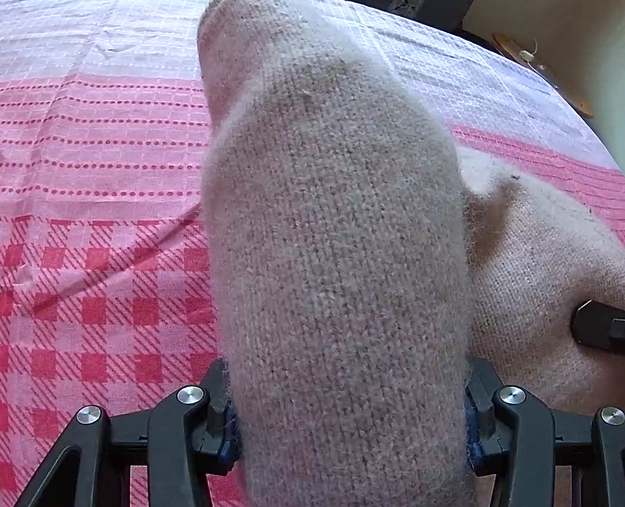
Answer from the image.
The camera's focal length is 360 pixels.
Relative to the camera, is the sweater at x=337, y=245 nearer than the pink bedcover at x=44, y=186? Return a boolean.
true
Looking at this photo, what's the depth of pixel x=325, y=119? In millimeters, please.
Depth: 93 mm.
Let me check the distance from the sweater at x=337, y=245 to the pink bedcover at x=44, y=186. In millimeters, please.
About 333 mm, straight-line.
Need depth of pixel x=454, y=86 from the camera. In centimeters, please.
Depth: 41.0 cm.
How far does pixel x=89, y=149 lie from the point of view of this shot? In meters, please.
0.299 m from the camera.
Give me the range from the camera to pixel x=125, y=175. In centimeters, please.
31.2 cm from the camera.
